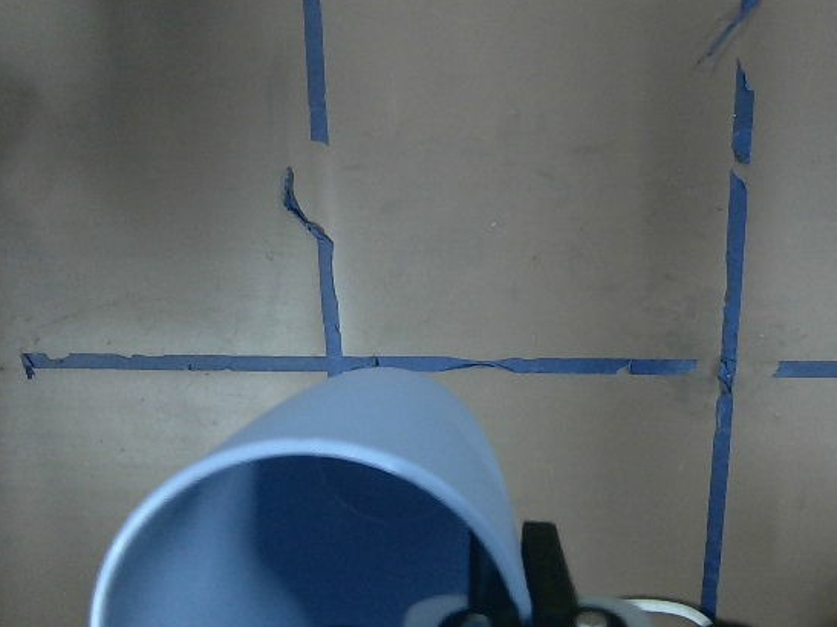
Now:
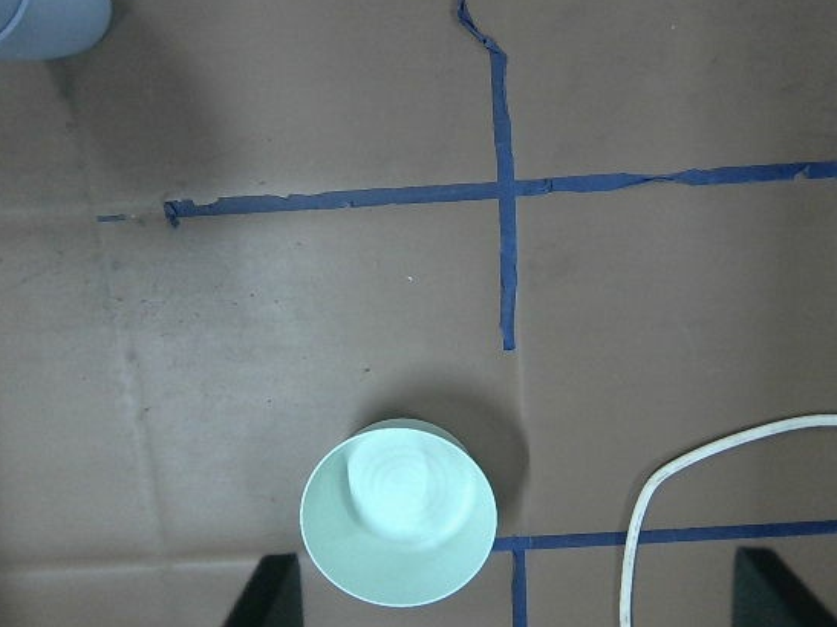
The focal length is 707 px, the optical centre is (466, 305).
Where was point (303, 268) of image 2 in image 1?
[146, 421]
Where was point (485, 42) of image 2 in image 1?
[312, 228]
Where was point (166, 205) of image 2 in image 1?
[23, 357]
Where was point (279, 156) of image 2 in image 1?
[123, 320]
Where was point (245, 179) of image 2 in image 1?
[93, 338]
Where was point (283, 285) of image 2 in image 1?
[129, 435]
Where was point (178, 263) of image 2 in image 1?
[34, 409]
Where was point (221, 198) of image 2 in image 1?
[71, 353]
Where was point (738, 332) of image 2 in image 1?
[562, 513]
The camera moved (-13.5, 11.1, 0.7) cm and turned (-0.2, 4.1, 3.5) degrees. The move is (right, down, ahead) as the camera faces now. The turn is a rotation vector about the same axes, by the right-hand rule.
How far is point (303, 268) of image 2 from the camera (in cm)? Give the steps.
Same point in image 1: (146, 421)
Lens distortion: small
Corrected for the turn = (146, 421) rotated by (0.2, -4.1, -3.5) degrees = (91, 444)
Parallax in x = 91 - 303 = -212 px
Pixels from centre = 91 - 466 = -375 px
Depth = (focal length · move right - pixels from centre · move ahead) / parallax = (707 · (-13.5) - (-375) · 0.7) / (-212) = (-9544.5 - (-262.5)) / (-212) = -9282 / (-212) = 43.8 cm
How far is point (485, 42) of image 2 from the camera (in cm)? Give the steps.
Same point in image 1: (312, 228)
Lens distortion: small
Corrected for the turn = (312, 228) rotated by (0.2, -4.1, -3.5) degrees = (253, 235)
Parallax in x = 253 - 485 = -232 px
Pixels from centre = 253 - 466 = -213 px
Depth = (focal length · move right - pixels from centre · move ahead) / parallax = (707 · (-13.5) - (-213) · 0.7) / (-232) = (-9544.5 - (-149.1)) / (-232) = -9395.4 / (-232) = 40.5 cm
